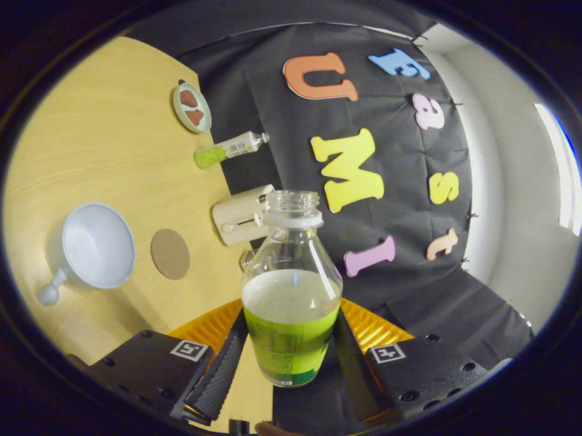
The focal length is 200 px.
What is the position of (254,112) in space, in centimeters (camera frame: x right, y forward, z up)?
(-13.9, 62.1, 45.2)

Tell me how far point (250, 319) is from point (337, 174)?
72.7 cm

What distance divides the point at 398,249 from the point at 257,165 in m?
0.797

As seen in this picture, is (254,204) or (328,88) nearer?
(254,204)

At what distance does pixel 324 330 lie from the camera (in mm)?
91

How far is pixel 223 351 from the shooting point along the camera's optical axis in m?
0.066

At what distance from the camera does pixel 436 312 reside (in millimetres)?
707

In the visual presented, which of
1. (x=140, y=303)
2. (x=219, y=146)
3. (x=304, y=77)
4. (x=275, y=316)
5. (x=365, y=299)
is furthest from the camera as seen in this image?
(x=365, y=299)

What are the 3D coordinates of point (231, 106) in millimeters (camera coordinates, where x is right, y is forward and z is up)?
(-229, 599, 489)

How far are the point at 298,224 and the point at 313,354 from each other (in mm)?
97

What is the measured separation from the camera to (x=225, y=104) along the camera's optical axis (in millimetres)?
593

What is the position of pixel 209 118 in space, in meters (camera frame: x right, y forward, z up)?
(-0.280, 0.541, 0.392)

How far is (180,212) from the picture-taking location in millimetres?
392

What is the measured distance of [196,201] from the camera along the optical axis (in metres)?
0.471

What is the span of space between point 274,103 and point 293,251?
0.734 metres

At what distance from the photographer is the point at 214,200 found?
1.827 ft

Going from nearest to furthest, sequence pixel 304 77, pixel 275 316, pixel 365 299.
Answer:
pixel 275 316, pixel 304 77, pixel 365 299

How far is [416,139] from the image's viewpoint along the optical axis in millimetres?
702

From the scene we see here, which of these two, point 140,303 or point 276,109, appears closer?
point 140,303

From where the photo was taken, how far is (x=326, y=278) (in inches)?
3.70

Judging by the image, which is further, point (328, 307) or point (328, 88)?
point (328, 88)

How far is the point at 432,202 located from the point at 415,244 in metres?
0.272

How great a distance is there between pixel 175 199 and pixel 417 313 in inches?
47.29
